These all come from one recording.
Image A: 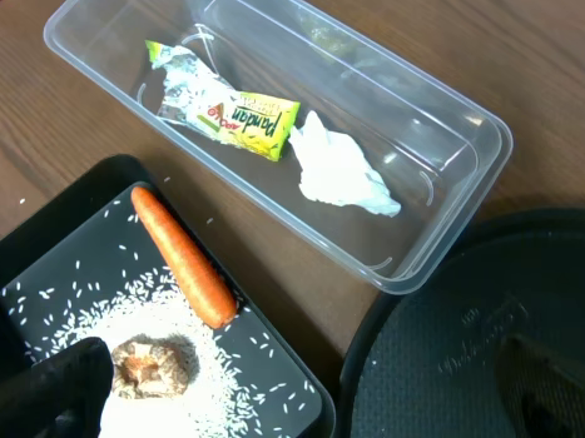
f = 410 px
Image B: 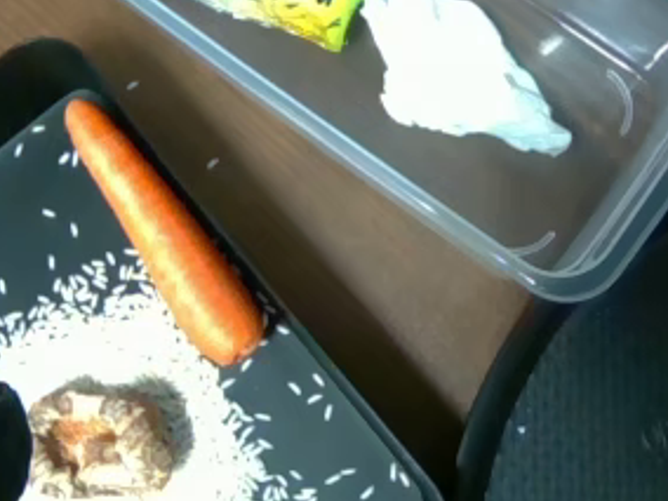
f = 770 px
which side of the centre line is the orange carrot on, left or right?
Left
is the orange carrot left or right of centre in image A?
Left
